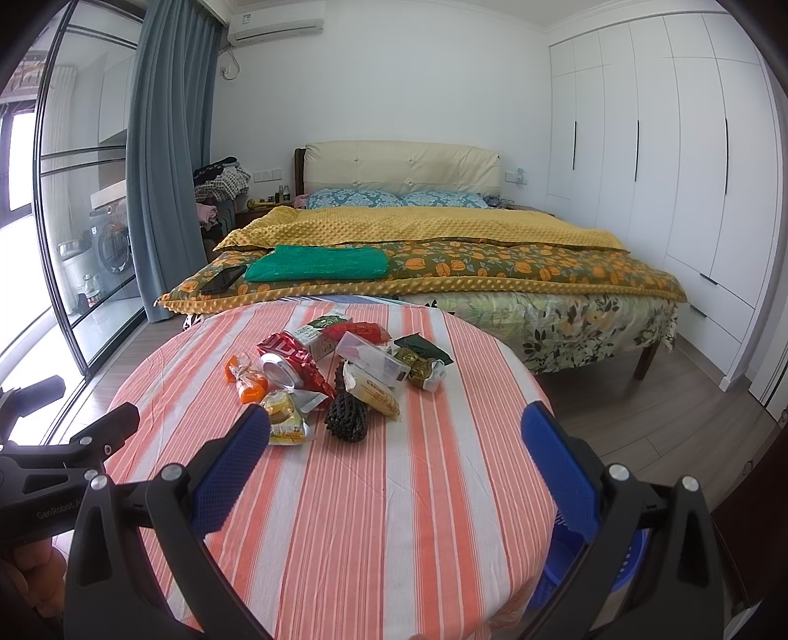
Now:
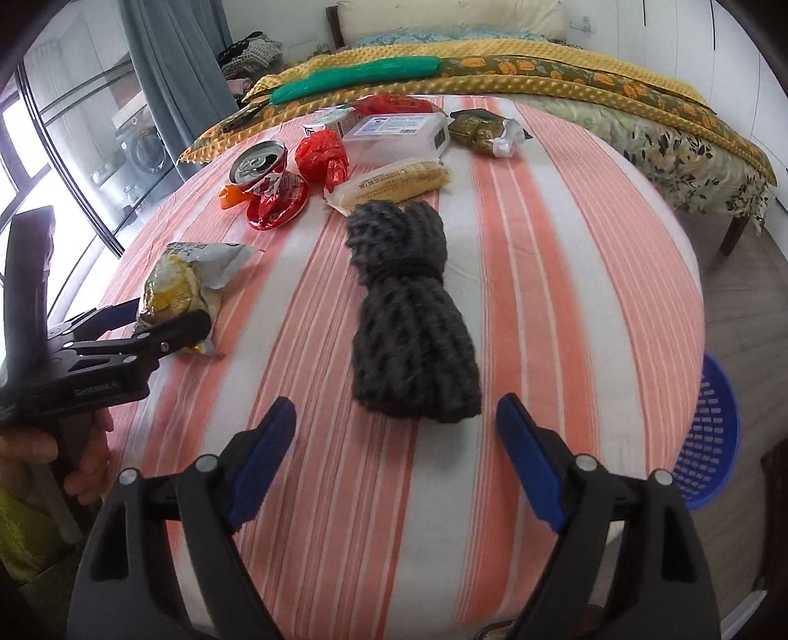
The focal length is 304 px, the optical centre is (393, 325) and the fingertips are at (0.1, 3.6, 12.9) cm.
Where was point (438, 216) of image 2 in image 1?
[385, 451]
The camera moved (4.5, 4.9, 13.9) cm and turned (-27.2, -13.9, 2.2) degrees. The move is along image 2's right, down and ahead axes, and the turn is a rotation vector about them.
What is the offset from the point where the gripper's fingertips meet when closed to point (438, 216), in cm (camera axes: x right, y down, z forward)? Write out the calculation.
Match in image 1: (385, 451)
Lens distortion: too large to triangulate
Depth by eye: about 15.3 cm
Right of the camera: about 2.4 cm
Down from the camera: about -5.8 cm
Offset = (right, down, depth) - fingertips = (2.4, -5.8, 15.3) - (0.1, 3.6, 12.9) = (2.3, -9.4, 2.4) cm
Would the fingertips close on that exact spot? no
